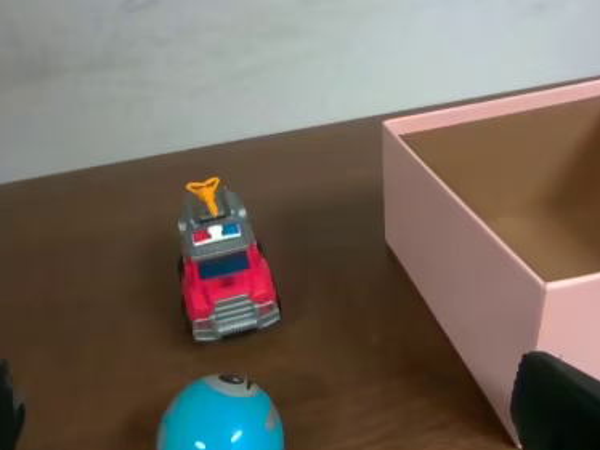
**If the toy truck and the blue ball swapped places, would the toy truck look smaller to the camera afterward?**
No

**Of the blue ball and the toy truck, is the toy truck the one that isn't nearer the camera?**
Yes

